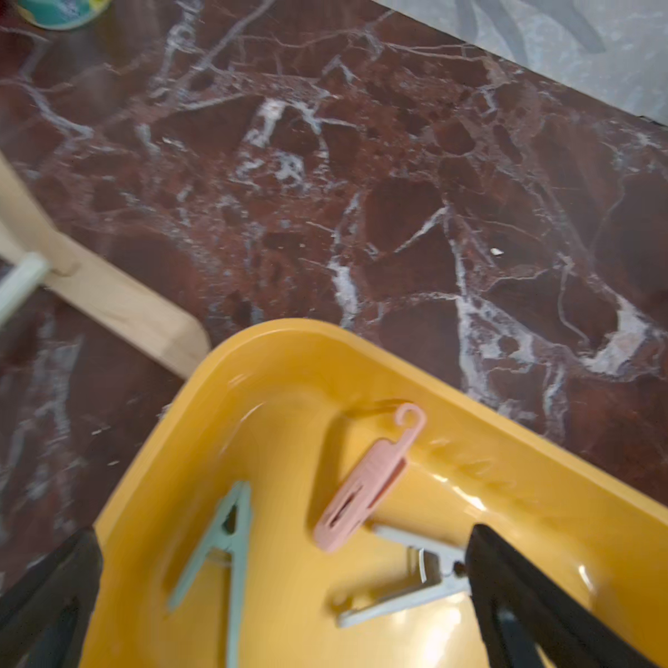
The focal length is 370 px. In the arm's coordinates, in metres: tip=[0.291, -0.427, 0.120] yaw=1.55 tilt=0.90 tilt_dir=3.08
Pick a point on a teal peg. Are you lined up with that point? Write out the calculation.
Teal peg: at (237, 566)
Where the gripper would land if lowered straight down: (271, 530)
Gap right in the picture ≈ -0.017 m
Gap up in the picture ≈ -0.014 m
Picture right, in the arm's axes = (cos(yaw), sin(yaw)) = (cos(1.55), sin(1.55)) = (0.021, 1.000)
Picture up, in the arm's axes = (-sin(yaw), cos(yaw)) = (-1.000, 0.021)
Move = gap right * picture right + gap up * picture up = -0.017 * (0.021, 1.000) + (-0.014) * (-1.000, 0.021) = (0.014, -0.017) m
Goal = tip + move = (0.291, -0.427) + (0.014, -0.017) = (0.305, -0.444) m
Length of the move = sqrt(0.014^2 + (-0.017)^2) = 0.022 m
Lined up (within 0.02 m)? 0.022 >= 0.02, so no
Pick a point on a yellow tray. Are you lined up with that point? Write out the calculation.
Yellow tray: at (619, 579)
Where the gripper would land if lowered straight down: (271, 530)
Gap right in the picture ≈ 0.166 m
Gap up in the picture ≈ -0.020 m
Picture right, in the arm's axes = (cos(yaw), sin(yaw)) = (cos(1.55), sin(1.55)) = (0.021, 1.000)
Picture up, in the arm's axes = (-sin(yaw), cos(yaw)) = (-1.000, 0.021)
Move = gap right * picture right + gap up * picture up = 0.166 * (0.021, 1.000) + (-0.020) * (-1.000, 0.021) = (0.023, 0.166) m
Goal = tip + move = (0.291, -0.427) + (0.023, 0.166) = (0.314, -0.261) m
Length of the move = sqrt(0.023^2 + 0.166^2) = 0.168 m
Lined up (within 0.02 m)? 0.168 >= 0.02, so no
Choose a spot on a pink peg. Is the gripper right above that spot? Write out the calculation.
Pink peg: at (370, 480)
Where the gripper would land if lowered straight down: (271, 530)
Gap right in the picture ≈ 0.045 m
Gap up in the picture ≈ 0.020 m
Picture right, in the arm's axes = (cos(yaw), sin(yaw)) = (cos(1.55), sin(1.55)) = (0.021, 1.000)
Picture up, in the arm's axes = (-sin(yaw), cos(yaw)) = (-1.000, 0.021)
Move = gap right * picture right + gap up * picture up = 0.045 * (0.021, 1.000) + 0.020 * (-1.000, 0.021) = (-0.019, 0.045) m
Goal = tip + move = (0.291, -0.427) + (-0.019, 0.045) = (0.272, -0.382) m
Length of the move = sqrt((-0.019)^2 + 0.045^2) = 0.049 m
Lined up (within 0.02 m)? 0.049 >= 0.02, so no
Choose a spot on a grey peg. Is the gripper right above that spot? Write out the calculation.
Grey peg: at (411, 603)
Where the gripper would land if lowered straight down: (271, 530)
Gap right in the picture ≈ 0.064 m
Gap up in the picture ≈ -0.028 m
Picture right, in the arm's axes = (cos(yaw), sin(yaw)) = (cos(1.55), sin(1.55)) = (0.021, 1.000)
Picture up, in the arm's axes = (-sin(yaw), cos(yaw)) = (-1.000, 0.021)
Move = gap right * picture right + gap up * picture up = 0.064 * (0.021, 1.000) + (-0.028) * (-1.000, 0.021) = (0.029, 0.063) m
Goal = tip + move = (0.291, -0.427) + (0.029, 0.063) = (0.320, -0.364) m
Length of the move = sqrt(0.029^2 + 0.063^2) = 0.069 m
Lined up (within 0.02 m)? 0.069 >= 0.02, so no
